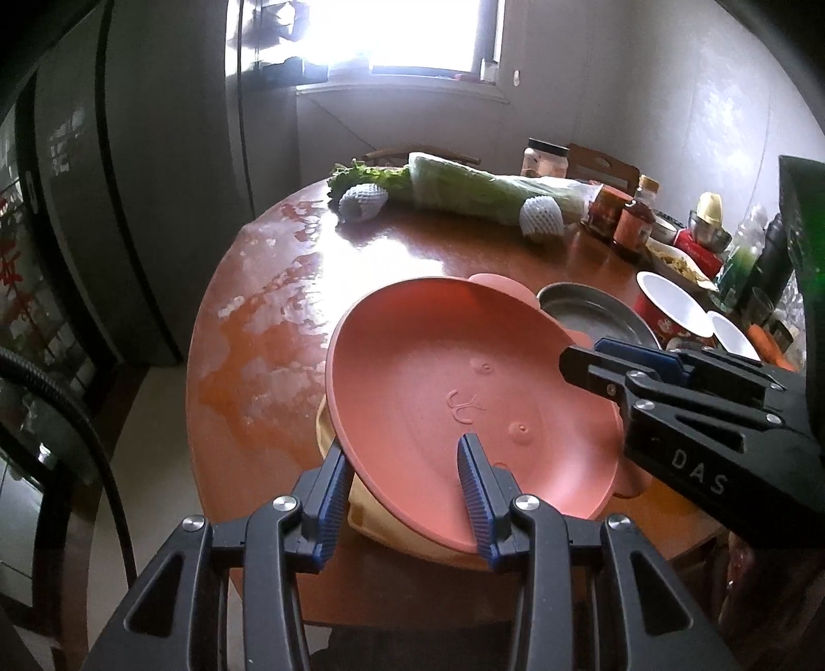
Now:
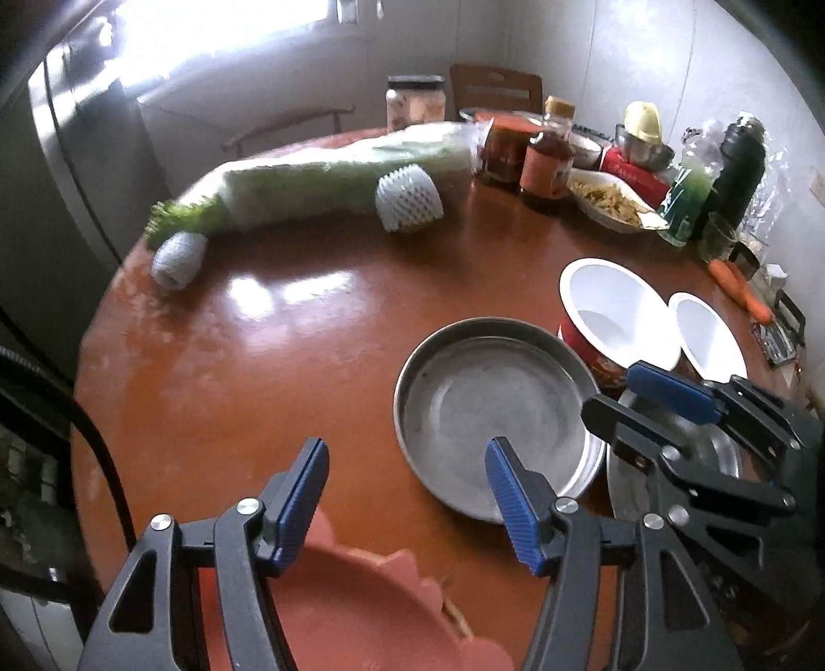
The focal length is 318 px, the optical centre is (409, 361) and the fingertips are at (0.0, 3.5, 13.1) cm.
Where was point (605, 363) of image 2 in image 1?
[662, 324]
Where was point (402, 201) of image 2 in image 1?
[540, 215]
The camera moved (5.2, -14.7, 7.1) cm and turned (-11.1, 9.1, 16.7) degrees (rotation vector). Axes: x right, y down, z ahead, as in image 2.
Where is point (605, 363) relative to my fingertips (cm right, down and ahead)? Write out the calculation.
Match in image 1: (662, 324)
Lens distortion: too large to triangulate
Depth by eye ≈ 18.1 cm
Right of the camera ≈ 12.9 cm
Down from the camera ≈ 0.2 cm
Offset = (right, down, depth) - fingertips = (12.9, 0.2, 18.1) - (0.0, 3.5, 13.1) = (12.9, -3.3, 5.0) cm
Between the fingers? no
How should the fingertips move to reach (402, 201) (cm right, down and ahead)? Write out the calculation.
Match in image 1: (540, 215)
Lens distortion: too large to triangulate
Depth by eye ≈ 26.4 cm
Right of the camera ≈ -0.6 cm
Down from the camera ≈ -14.6 cm
Offset = (right, down, depth) - fingertips = (-0.6, -14.6, 26.4) - (0.0, 3.5, 13.1) = (-0.6, -18.1, 13.3) cm
Between the fingers? no
